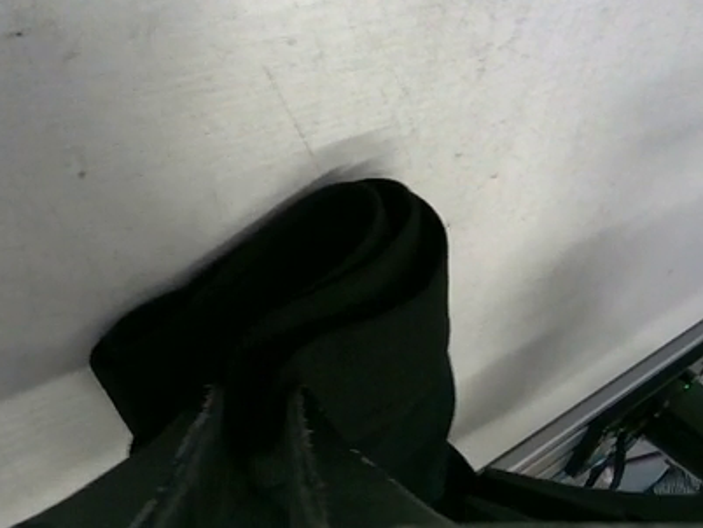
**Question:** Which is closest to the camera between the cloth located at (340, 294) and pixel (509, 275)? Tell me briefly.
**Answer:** The cloth located at (340, 294) sits closer.

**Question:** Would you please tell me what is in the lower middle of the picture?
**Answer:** It is a folded piece of black fabric.

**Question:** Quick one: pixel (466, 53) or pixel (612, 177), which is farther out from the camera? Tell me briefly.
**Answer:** It's pixel (612, 177).

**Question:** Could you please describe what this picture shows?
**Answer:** A folded piece of black fabric lies on a scuffed, pale surface, with a metal edge and some cables visible in the lower right corner.

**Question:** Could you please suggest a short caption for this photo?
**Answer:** Folded black fabric on a pale surface

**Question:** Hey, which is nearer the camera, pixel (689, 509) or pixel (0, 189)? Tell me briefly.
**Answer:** Pixel (0, 189) is nearer the lens.

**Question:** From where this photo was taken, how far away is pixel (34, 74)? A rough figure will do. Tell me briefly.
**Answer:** Maybe 104 millimetres.

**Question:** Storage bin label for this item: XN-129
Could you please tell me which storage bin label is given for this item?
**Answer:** The storage bin label given is XN-129.

